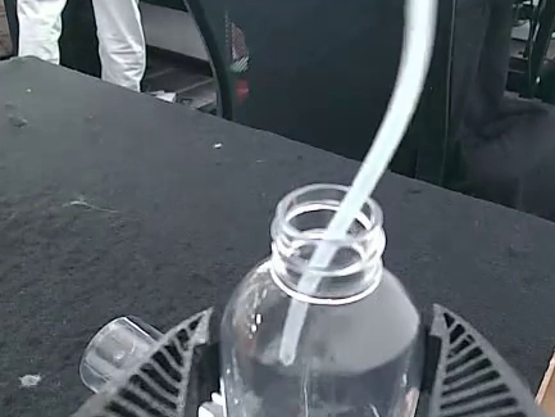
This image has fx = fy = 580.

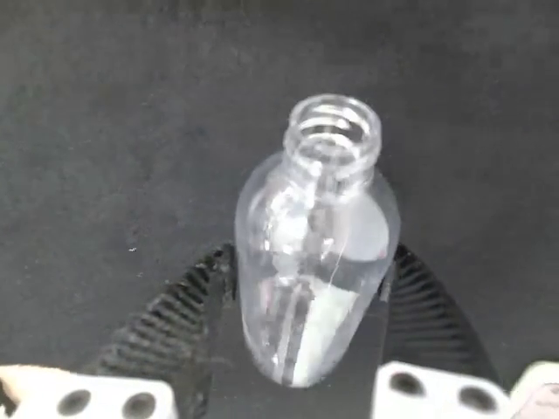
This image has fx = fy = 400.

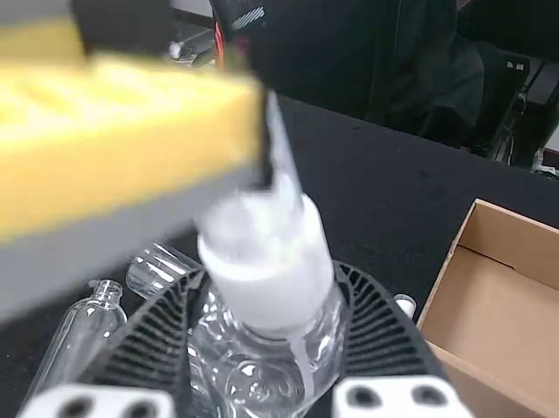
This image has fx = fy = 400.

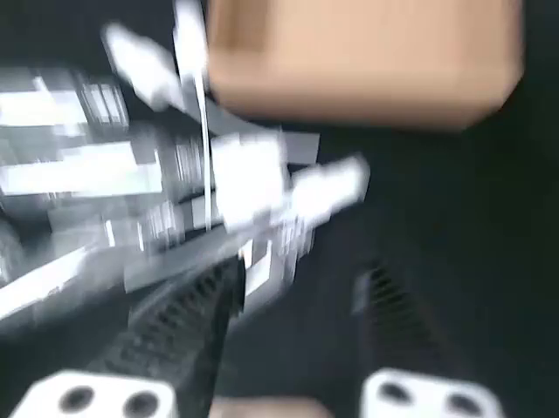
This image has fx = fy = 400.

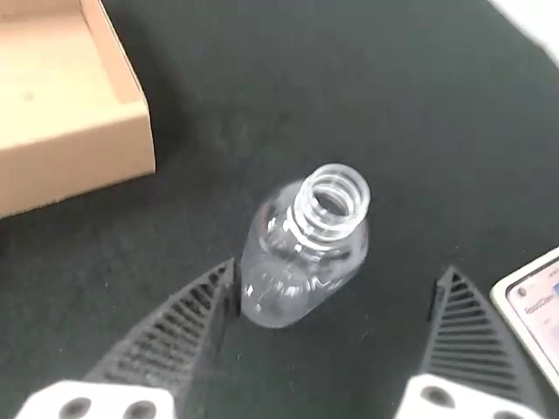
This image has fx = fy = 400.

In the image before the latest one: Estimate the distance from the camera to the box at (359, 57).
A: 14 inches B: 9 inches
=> B
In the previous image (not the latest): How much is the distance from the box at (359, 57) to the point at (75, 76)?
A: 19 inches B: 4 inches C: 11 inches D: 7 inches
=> D
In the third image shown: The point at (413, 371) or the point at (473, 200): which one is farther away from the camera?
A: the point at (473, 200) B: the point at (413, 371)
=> A
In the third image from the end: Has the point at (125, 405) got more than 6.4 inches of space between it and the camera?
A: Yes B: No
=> B
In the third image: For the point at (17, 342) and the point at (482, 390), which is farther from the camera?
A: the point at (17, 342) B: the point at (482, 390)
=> A
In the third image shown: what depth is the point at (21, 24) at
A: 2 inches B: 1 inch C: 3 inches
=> C
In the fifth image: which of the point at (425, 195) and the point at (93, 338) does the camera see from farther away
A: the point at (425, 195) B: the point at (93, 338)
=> A
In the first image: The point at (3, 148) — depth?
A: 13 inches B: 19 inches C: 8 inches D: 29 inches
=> B
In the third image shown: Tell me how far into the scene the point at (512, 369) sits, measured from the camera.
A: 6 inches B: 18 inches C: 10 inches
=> C
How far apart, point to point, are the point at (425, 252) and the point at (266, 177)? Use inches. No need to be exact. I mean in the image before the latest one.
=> 4 inches.
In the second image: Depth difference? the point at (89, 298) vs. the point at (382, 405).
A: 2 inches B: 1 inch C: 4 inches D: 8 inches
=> C
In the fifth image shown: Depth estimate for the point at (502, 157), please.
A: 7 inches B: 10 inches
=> B
